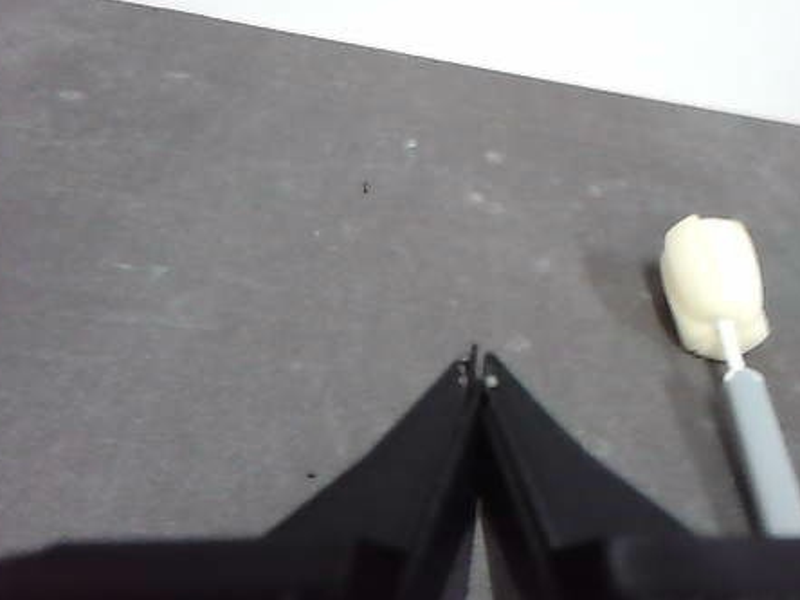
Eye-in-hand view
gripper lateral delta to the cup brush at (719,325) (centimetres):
right by 13.3
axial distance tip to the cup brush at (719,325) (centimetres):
28.4
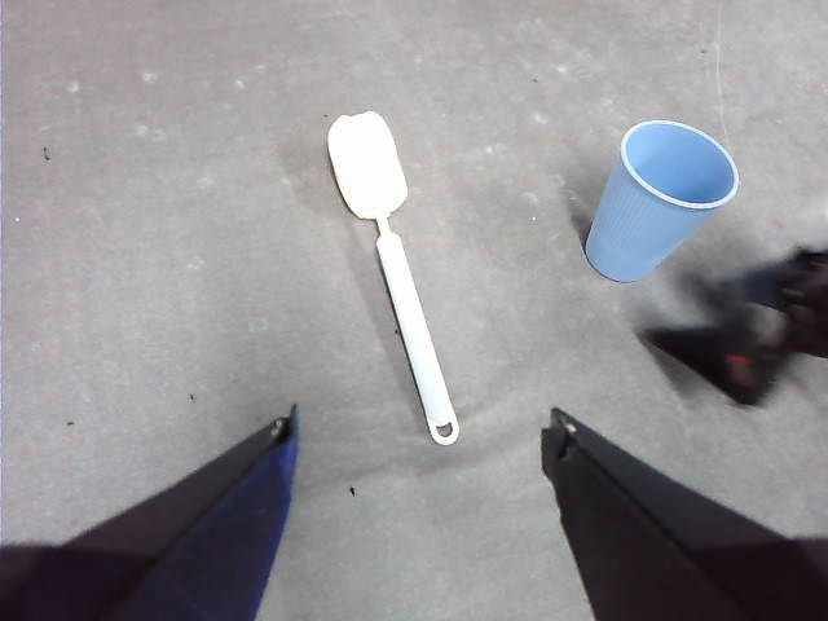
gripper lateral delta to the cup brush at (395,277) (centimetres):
left by 2.1
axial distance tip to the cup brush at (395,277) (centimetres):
30.3
